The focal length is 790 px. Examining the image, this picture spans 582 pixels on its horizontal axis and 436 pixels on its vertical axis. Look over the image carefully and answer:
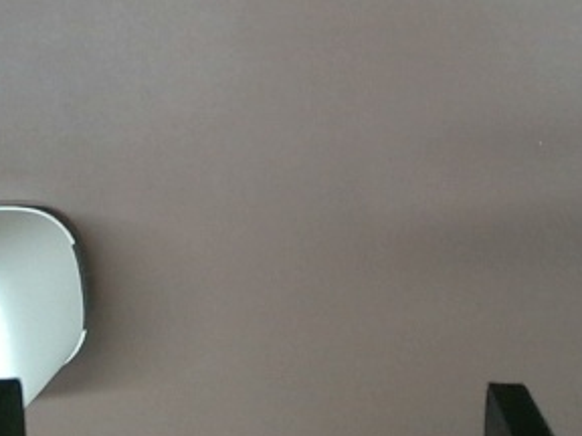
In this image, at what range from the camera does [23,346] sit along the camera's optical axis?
1.690 ft

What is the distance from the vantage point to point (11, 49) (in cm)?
61.4

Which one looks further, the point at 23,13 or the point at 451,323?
the point at 451,323

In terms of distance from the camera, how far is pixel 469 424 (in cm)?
66.4

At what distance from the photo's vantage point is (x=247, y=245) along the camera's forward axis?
0.640 m

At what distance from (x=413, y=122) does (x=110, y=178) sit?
0.247 metres

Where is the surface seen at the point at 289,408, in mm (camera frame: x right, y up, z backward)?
(-1, -155, -664)

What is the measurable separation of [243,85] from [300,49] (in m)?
0.053

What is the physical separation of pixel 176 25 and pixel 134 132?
3.61 inches

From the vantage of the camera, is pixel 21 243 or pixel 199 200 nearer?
pixel 21 243

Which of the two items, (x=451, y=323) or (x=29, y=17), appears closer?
(x=29, y=17)

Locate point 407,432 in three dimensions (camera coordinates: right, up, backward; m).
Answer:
(0.096, -0.176, -0.666)

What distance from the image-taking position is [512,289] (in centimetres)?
64.4

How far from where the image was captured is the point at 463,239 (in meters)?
0.637

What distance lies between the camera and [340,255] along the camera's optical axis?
64.0cm

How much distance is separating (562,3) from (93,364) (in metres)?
0.478

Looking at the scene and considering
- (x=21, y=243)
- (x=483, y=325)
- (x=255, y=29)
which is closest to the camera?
(x=21, y=243)

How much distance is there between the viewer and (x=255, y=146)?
626 millimetres

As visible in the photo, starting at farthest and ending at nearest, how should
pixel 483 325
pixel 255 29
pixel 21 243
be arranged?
pixel 483 325 > pixel 255 29 > pixel 21 243

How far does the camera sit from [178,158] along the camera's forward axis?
2.060 feet

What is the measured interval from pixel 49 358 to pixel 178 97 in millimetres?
217

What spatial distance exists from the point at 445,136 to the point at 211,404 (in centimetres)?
29.2

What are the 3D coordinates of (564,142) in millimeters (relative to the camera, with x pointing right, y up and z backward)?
(220, 61, -621)
